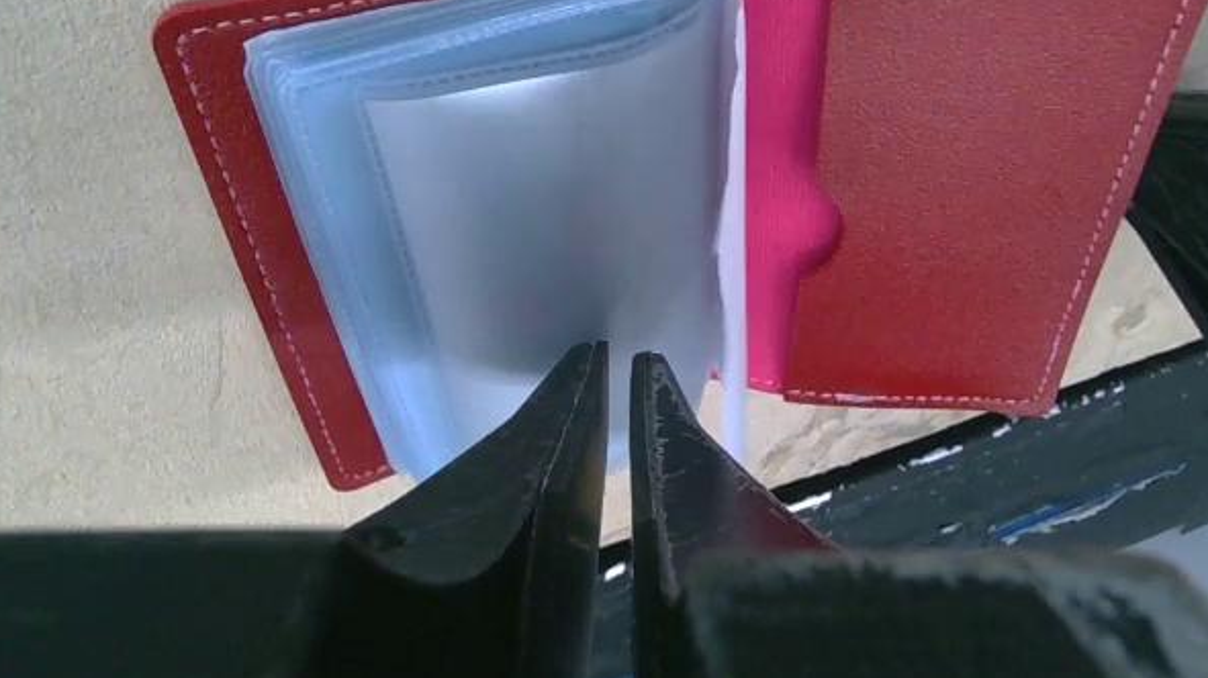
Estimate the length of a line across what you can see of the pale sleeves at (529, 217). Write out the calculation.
True size ≈ 7.4 cm
Endpoints: (301, 236), (742, 200)
Size in pixels = √((742 − 301)² + (236 − 200)²) = 442 px
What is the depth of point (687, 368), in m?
0.170
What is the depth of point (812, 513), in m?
0.257
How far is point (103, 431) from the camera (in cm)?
15.4
